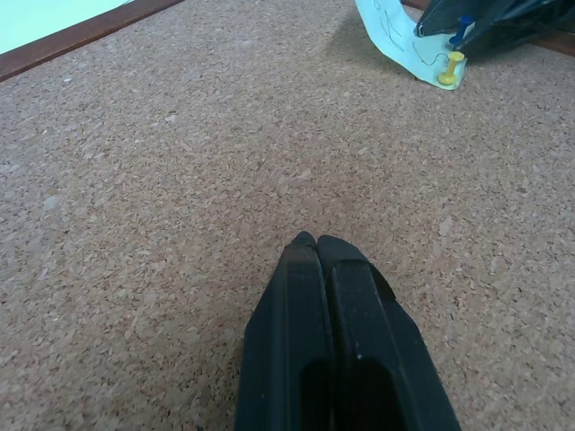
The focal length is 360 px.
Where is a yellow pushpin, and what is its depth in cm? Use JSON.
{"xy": [446, 78], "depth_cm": 15.7}
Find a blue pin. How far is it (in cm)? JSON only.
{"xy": [465, 20], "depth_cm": 16.9}
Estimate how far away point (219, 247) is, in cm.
10.6
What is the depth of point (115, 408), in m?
0.080
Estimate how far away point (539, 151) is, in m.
0.134
